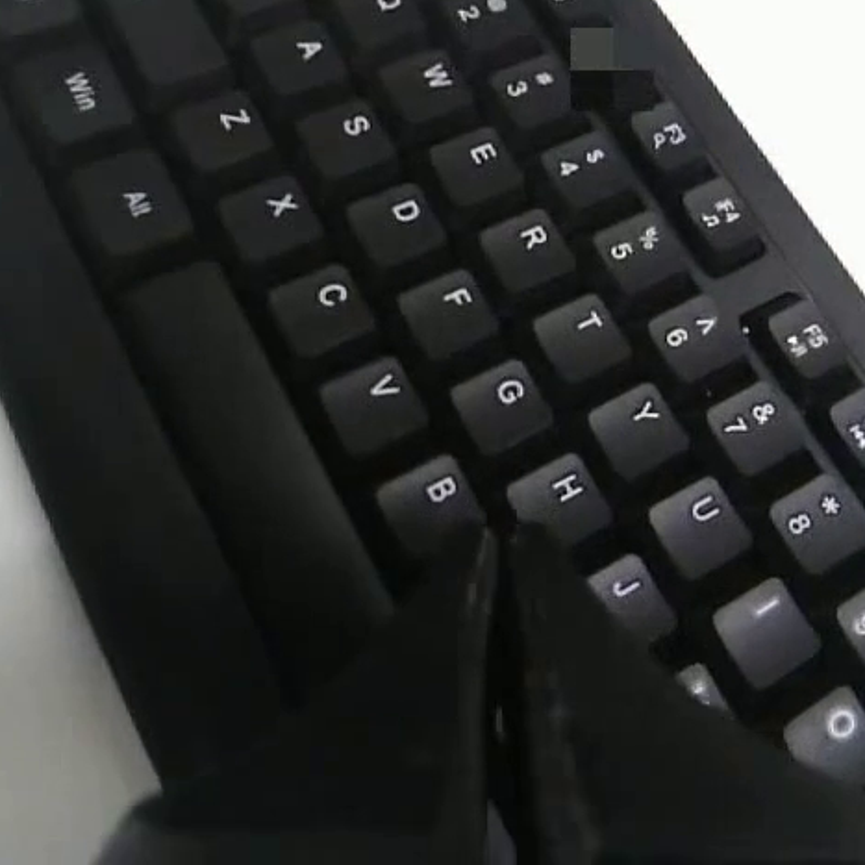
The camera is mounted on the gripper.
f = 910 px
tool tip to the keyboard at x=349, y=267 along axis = 5 centimeters
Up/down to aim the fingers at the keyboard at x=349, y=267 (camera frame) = up
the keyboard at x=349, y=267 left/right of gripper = left
